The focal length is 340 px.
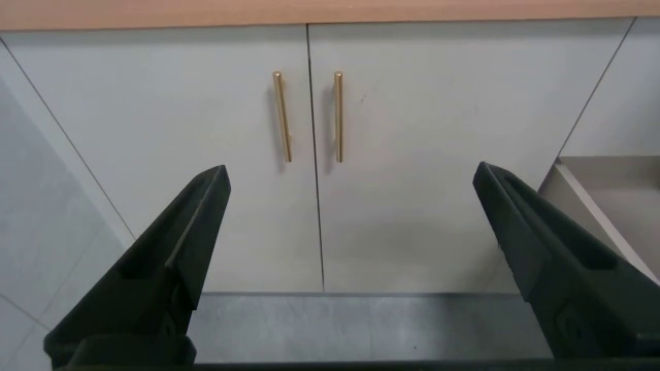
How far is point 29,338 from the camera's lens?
0.49 metres

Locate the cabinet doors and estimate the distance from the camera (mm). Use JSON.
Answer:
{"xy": [308, 155], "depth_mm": 537}

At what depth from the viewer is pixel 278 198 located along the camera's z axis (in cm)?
60.8

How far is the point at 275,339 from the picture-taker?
844 mm

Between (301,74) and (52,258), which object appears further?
(52,258)

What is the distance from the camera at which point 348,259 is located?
2.434 feet

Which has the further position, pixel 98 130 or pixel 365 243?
pixel 365 243

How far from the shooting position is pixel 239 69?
43.9cm

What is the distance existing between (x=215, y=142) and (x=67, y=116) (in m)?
0.21

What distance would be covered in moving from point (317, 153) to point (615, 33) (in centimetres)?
41.4

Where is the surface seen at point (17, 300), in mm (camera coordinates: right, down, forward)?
(-444, 161, 478)

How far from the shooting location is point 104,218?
25.05 inches

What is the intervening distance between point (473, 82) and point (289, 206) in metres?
0.36

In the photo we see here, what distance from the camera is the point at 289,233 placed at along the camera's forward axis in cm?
67.6

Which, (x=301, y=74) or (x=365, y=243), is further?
(x=365, y=243)

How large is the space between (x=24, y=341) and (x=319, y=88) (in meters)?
0.56

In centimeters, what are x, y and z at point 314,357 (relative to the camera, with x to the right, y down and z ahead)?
(-3.2, 41.2, 81.7)

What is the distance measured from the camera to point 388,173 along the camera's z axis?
56.7 cm
